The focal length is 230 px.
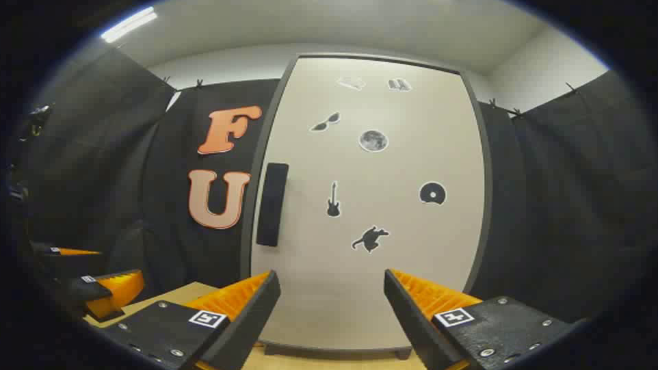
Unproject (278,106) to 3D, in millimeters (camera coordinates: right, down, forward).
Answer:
(-93, -164, 369)

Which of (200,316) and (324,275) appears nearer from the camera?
(200,316)

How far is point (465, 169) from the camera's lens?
1.004 feet

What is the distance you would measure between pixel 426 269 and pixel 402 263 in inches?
1.59

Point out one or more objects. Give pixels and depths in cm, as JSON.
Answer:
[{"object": "tall white cabinet door", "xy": [370, 226], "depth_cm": 30.5}]

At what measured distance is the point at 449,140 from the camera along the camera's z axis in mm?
324

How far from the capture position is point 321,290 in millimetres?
291

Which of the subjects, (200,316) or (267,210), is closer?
(200,316)

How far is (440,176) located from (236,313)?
328mm

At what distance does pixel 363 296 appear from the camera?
28.4cm

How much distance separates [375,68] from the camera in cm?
38.6

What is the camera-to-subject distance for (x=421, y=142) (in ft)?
1.076

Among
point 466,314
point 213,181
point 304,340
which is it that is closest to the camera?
point 466,314

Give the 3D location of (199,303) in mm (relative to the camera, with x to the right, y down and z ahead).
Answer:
(-70, 71, 85)

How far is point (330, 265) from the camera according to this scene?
29.8 centimetres

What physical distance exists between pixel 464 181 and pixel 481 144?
0.094 metres

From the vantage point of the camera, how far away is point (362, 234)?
0.303m

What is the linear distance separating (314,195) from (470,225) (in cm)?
25.0
